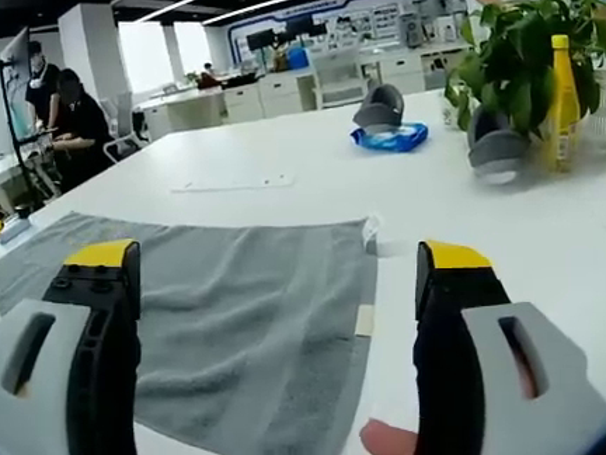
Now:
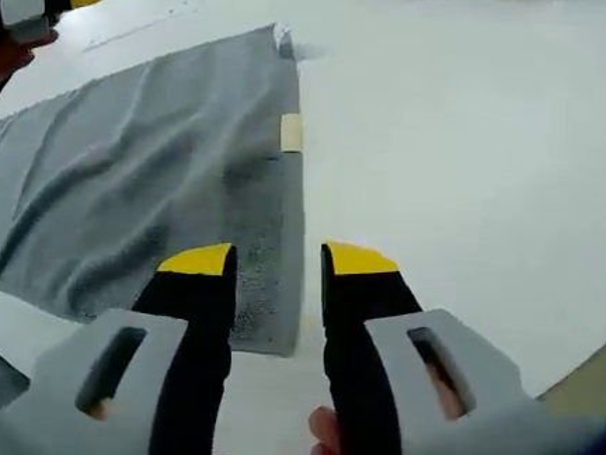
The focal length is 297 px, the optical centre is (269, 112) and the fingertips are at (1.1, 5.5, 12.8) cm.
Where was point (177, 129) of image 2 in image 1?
[262, 299]
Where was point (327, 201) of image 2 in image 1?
[384, 374]
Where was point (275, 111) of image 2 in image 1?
[353, 300]
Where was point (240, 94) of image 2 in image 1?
[323, 280]
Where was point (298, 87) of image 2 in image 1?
[376, 281]
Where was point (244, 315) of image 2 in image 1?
[291, 447]
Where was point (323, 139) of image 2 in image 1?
[392, 325]
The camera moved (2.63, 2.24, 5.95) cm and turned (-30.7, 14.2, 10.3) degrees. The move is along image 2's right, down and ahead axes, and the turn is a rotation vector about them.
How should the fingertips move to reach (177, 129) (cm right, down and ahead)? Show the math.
Same point in image 1: (262, 299)
Lens distortion: too large to triangulate
Estimated depth ≈ 27.7 cm
Right of the camera ≈ -8.9 cm
Down from the camera ≈ 1.7 cm
From the fingertips = (right, down, depth) − fingertips = (-8.9, 1.7, 27.7) − (1.1, 5.5, 12.8) = (-10.0, -3.8, 14.9) cm
Is that point where the fingertips would close? no
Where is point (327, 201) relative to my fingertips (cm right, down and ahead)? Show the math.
Same point in image 1: (384, 374)
Lens distortion: too large to triangulate
Estimated depth ≈ 19.1 cm
Right of the camera ≈ 3.9 cm
Down from the camera ≈ 6.0 cm
From the fingertips = (right, down, depth) − fingertips = (3.9, 6.0, 19.1) − (1.1, 5.5, 12.8) = (2.8, 0.5, 6.3) cm
Is that point where the fingertips would close? no
